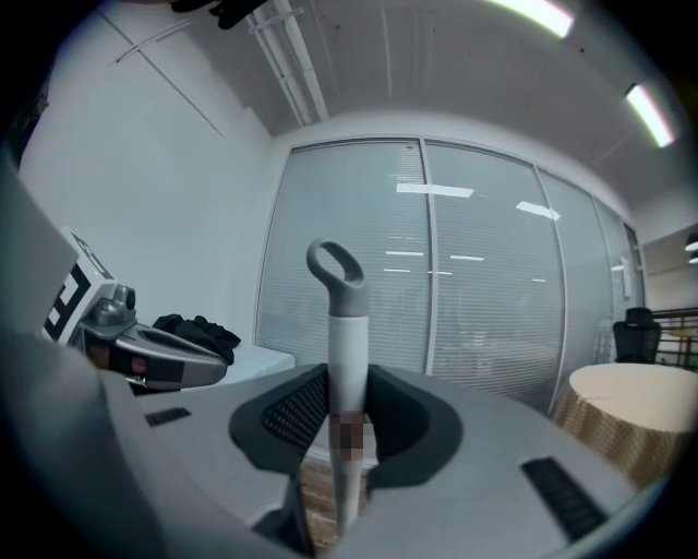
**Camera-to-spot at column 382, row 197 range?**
About 1.022 meters.

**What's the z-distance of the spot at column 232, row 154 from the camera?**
About 0.908 meters.

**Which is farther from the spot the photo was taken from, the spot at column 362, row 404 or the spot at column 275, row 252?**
The spot at column 275, row 252.

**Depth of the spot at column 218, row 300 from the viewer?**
About 0.959 meters.

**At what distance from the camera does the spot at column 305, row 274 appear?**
About 1.005 meters.

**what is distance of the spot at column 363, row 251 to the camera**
About 0.975 meters.

